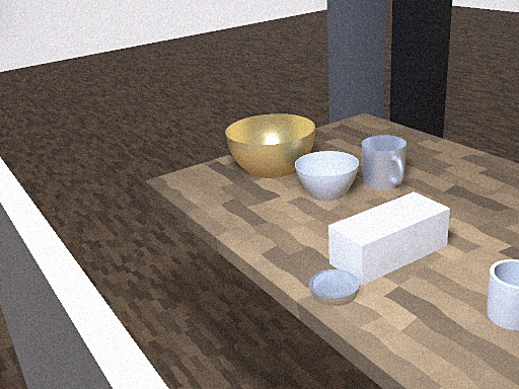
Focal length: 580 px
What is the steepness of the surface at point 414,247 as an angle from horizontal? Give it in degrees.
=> 90 degrees
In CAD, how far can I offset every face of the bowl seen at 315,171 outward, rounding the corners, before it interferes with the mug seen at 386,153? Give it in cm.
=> 1.5 cm
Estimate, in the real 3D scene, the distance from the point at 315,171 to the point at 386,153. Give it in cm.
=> 13.3 cm
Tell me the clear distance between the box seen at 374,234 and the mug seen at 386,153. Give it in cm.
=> 10.8 cm
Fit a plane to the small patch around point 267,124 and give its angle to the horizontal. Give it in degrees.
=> 81 degrees
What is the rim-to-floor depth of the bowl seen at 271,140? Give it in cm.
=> 7.7 cm
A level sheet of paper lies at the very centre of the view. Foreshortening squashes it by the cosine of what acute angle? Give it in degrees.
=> 64 degrees
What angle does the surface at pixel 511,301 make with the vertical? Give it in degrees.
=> 1 degree
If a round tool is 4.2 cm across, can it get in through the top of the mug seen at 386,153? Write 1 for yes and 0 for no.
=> 1
